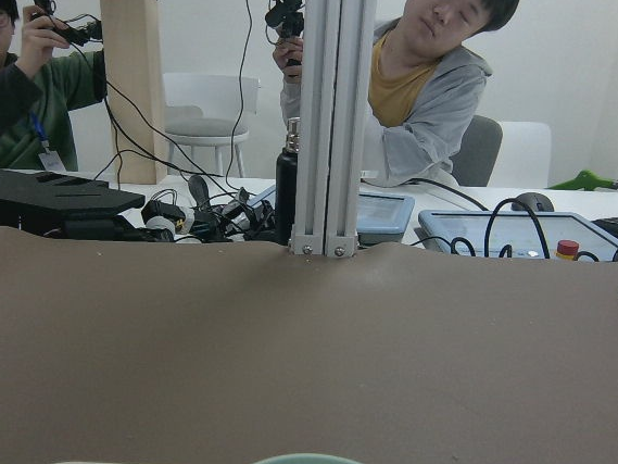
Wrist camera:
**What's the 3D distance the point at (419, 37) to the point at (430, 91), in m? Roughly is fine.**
0.12 m.

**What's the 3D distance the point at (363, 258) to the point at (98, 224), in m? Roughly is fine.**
0.30 m.

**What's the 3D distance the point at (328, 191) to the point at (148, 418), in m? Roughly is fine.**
0.28 m.

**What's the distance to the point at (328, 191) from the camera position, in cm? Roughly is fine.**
50 cm.

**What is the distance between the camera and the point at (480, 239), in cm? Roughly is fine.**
81 cm.

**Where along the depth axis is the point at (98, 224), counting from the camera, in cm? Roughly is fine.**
57 cm.

